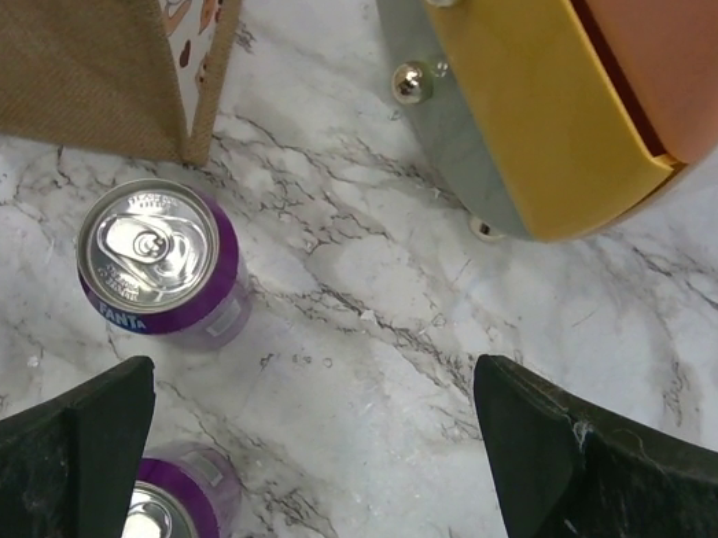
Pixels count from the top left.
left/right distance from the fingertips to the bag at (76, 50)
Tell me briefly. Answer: It's 117 millimeters left.
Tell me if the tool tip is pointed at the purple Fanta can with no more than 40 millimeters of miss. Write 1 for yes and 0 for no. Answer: 0
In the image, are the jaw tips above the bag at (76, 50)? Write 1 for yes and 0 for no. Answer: 0.
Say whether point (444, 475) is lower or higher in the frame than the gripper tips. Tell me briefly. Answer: In the frame, point (444, 475) appears lower than the gripper tips.
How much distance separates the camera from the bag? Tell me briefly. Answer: 258 millimeters from the camera.
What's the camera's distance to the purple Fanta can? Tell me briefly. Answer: 206 millimeters, roughly.
